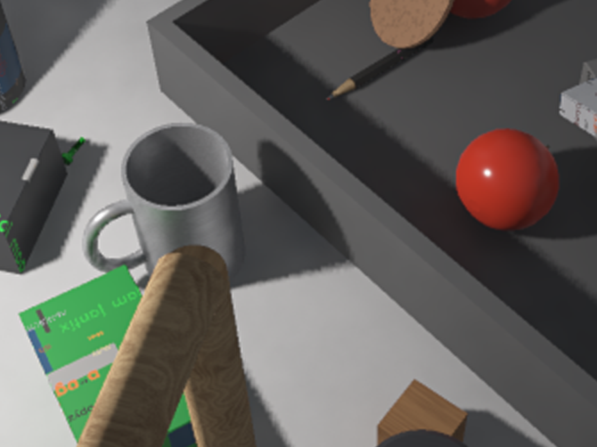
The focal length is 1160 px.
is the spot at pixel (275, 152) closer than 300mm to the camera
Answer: No
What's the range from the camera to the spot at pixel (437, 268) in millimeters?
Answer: 700mm
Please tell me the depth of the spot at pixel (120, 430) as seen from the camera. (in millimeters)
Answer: 304mm
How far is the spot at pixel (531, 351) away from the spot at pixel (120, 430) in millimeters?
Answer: 403mm
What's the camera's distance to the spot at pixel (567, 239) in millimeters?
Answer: 794mm
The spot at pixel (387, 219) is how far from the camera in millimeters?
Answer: 722mm
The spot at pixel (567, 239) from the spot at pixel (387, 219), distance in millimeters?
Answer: 148mm
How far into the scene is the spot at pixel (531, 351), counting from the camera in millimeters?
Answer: 665mm
